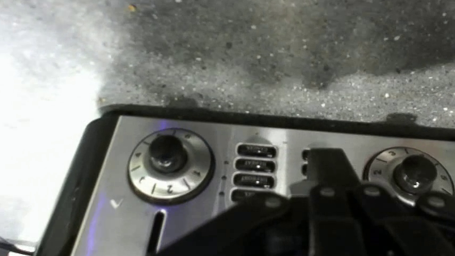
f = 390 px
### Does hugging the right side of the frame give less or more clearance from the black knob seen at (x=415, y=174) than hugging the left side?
less

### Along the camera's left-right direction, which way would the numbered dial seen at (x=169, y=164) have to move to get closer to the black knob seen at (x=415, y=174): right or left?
right

